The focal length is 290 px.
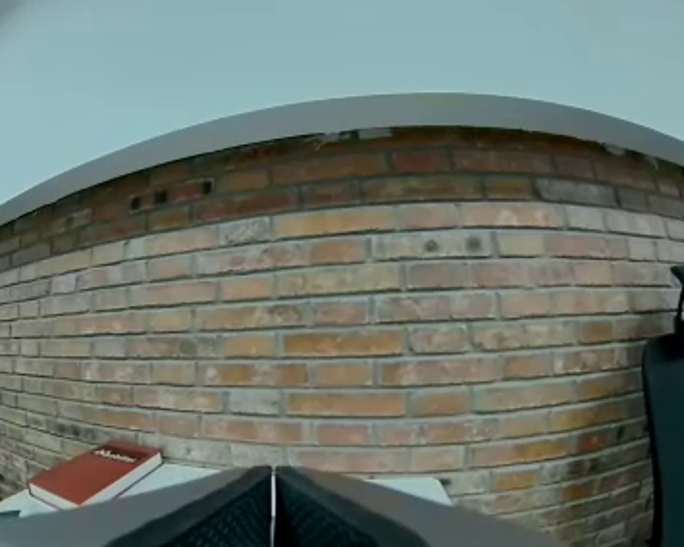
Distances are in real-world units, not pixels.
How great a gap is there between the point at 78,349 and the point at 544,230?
107.2 centimetres

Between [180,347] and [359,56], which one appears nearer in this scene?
[359,56]

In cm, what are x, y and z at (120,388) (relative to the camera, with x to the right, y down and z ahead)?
(-49.4, 25.3, 50.3)

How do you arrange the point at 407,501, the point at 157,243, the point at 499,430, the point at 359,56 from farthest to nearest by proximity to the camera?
the point at 157,243, the point at 499,430, the point at 359,56, the point at 407,501

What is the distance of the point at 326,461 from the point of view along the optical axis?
1.600 ft

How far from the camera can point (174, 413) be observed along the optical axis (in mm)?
498

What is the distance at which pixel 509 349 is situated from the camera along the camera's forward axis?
0.51m

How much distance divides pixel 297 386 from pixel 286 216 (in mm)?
324

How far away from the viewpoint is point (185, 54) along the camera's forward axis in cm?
46.1

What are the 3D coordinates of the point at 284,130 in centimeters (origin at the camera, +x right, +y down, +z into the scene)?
(-9.6, -26.2, 50.1)

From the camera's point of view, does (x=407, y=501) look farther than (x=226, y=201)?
No

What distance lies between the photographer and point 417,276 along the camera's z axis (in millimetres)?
535

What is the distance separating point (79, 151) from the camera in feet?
1.45

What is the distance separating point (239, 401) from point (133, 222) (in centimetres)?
46.9

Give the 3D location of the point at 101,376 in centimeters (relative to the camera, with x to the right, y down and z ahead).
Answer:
(-55.7, 23.3, 50.6)

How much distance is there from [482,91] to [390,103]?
0.501 feet

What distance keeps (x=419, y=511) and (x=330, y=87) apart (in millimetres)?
523

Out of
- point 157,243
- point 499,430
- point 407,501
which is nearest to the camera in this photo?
point 407,501

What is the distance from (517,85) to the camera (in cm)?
43.9

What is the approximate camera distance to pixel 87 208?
56.5 centimetres

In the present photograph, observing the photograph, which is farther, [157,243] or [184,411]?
[157,243]

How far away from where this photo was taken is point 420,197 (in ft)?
1.81

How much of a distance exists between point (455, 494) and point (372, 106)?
720 millimetres
